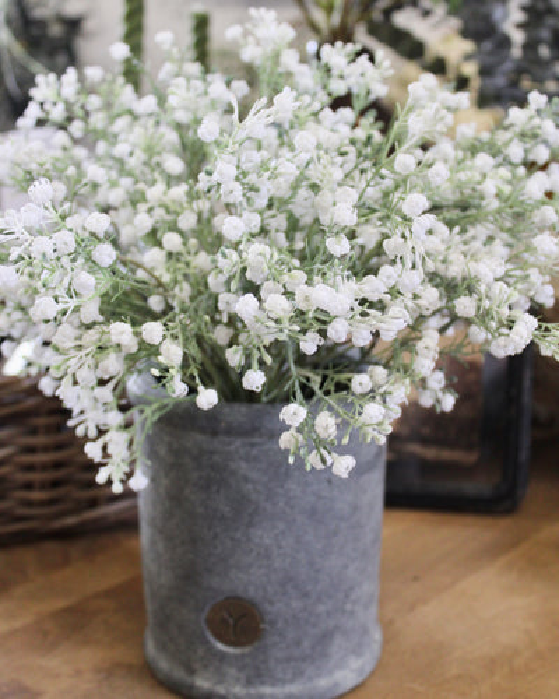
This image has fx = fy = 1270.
| depth to the black lantern (cm) | 85.2 |
| more distant: the surface at (x=467, y=193) or the surface at (x=424, y=424) | surface at (x=424, y=424) |
| proximity winner the leather tag on pot vs the surface at (x=64, y=455) | leather tag on pot |
| the surface at (x=347, y=323) depth (cm) | 55.3 |
| line length the black lantern at pixel (x=467, y=442) to the surface at (x=424, y=424) (cm) | 3.1 |
| real distance the surface at (x=64, y=455) to the leather tag on pot at pixel (x=234, y=622) (cm) | 19.6 |
| est. distance the surface at (x=347, y=323) to the surface at (x=467, y=193) (cm) | 13.7 |
